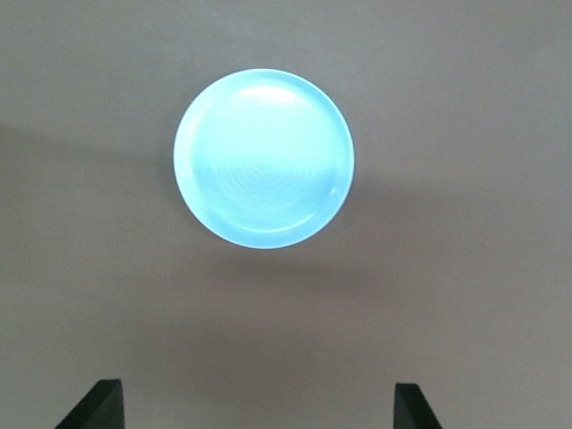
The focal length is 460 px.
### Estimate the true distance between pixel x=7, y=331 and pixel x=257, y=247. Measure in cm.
31.8 centimetres

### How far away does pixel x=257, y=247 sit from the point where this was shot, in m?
0.503 metres

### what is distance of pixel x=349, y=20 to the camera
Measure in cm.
46.4 centimetres

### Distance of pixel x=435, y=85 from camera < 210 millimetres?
Nope

